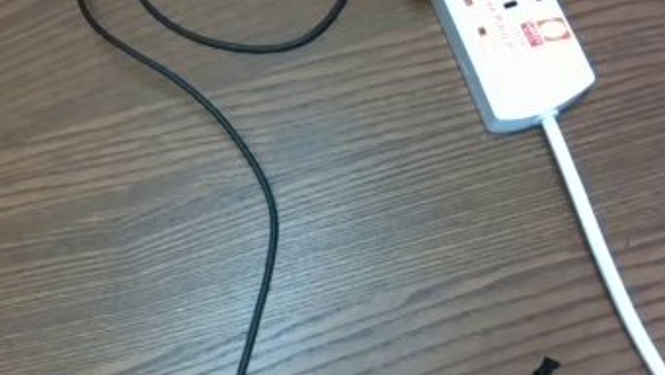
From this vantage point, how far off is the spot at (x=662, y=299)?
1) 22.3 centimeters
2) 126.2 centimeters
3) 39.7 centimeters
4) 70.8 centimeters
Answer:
3) 39.7 centimeters
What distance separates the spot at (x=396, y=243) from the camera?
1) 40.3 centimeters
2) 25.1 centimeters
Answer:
1) 40.3 centimeters
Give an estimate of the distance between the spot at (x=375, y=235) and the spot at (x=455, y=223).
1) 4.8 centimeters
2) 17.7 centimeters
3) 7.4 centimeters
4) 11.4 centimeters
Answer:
1) 4.8 centimeters
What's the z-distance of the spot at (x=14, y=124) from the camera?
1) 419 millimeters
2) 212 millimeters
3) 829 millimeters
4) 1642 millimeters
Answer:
1) 419 millimeters
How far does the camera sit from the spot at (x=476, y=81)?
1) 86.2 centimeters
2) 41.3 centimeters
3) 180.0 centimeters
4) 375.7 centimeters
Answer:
2) 41.3 centimeters
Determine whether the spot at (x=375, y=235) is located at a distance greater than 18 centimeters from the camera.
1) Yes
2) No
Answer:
1) Yes
